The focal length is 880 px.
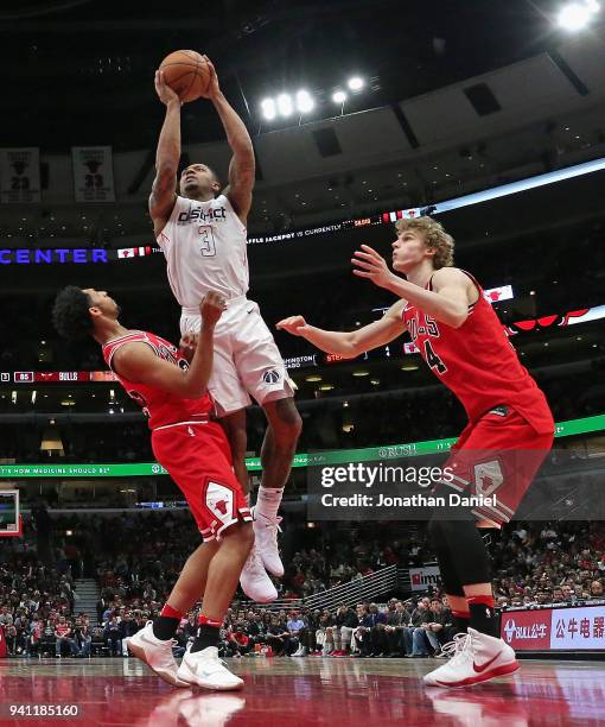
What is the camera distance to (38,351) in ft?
131

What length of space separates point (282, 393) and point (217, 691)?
1827 mm

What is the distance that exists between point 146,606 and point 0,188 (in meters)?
17.6

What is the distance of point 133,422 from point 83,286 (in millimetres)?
6927

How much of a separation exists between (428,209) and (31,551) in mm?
20596

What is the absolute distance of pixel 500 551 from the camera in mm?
26969

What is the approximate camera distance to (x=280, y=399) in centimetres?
552

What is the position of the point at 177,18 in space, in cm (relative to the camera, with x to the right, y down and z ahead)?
(-396, -1092, 2784)

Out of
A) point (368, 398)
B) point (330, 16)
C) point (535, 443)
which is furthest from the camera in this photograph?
point (368, 398)

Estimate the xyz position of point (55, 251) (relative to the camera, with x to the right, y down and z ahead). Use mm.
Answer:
(-10376, -4703, 36875)

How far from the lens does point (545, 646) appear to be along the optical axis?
50.2ft

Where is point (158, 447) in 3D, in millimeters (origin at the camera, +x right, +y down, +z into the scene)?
(-845, 490, 5152)

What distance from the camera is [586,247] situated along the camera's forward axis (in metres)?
33.4

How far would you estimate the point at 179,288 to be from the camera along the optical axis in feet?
18.6

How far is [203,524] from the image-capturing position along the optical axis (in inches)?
195

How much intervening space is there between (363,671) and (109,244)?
108 ft

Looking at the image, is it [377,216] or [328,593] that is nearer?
[328,593]

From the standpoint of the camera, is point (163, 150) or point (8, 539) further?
point (8, 539)

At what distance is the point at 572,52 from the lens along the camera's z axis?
29.2 metres

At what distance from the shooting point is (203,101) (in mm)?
31516

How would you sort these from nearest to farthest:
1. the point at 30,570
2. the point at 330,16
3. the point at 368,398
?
the point at 330,16
the point at 30,570
the point at 368,398

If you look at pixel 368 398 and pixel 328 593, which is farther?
pixel 368 398

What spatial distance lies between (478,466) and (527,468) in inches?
13.3
